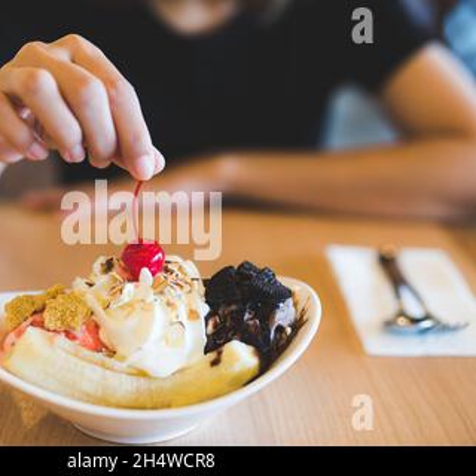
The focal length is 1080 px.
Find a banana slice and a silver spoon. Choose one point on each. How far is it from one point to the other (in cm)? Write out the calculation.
Banana slice: pixel (125, 381), depth ≈ 60.5 cm
Silver spoon: pixel (400, 314), depth ≈ 76.6 cm
Gap in the image plane ≈ 19.4 cm
Depth gap = 76.6 - 60.5 = 16.1 cm
Total distance = sqrt(gap in the image plane^2 + depth gap^2) = sqrt(19.4^2 + 16.1^2) = 25.2 cm
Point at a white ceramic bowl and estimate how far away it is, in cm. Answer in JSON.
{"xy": [118, 418], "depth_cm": 57.9}
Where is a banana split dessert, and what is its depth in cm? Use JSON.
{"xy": [149, 330], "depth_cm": 60.8}
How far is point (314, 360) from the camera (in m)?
0.718
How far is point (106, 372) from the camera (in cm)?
60.8
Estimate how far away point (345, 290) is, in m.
0.822
